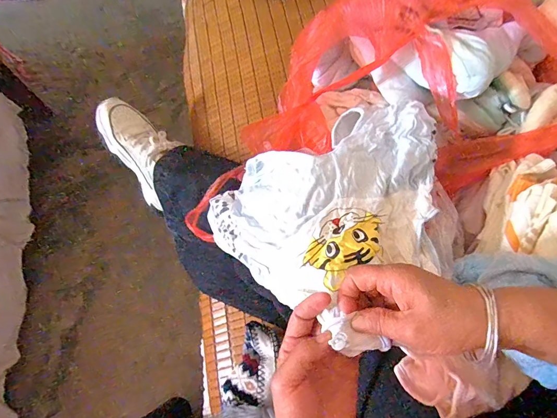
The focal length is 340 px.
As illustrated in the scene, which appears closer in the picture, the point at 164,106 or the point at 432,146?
the point at 432,146

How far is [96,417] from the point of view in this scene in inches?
42.74

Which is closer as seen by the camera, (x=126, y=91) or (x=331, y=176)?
(x=331, y=176)

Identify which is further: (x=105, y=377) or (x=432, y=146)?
(x=105, y=377)

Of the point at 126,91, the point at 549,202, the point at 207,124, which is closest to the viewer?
the point at 549,202

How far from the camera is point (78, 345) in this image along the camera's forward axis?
110.9 centimetres

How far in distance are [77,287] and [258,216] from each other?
39.30 inches

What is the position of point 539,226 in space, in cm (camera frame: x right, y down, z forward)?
(29.6, 1.9, 37.0)

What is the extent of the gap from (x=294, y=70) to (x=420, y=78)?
17.8 centimetres

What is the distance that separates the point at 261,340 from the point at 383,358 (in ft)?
0.612

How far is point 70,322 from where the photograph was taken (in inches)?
43.93

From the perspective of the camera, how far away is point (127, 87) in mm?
1732

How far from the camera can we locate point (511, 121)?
45.9 centimetres

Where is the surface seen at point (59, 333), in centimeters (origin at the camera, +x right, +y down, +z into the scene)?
(-66.5, 38.1, 109.7)

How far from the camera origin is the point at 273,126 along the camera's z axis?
1.702ft

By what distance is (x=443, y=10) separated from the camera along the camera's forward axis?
0.464m

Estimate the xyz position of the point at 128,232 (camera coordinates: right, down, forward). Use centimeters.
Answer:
(-60.4, 9.5, 143.6)

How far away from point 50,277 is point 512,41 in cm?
132.4

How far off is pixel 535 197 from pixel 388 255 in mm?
187

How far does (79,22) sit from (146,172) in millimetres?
1368

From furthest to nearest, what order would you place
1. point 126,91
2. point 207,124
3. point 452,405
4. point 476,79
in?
1. point 126,91
2. point 207,124
3. point 476,79
4. point 452,405

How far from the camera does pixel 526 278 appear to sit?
0.311m

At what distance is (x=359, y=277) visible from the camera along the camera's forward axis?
11.54 inches
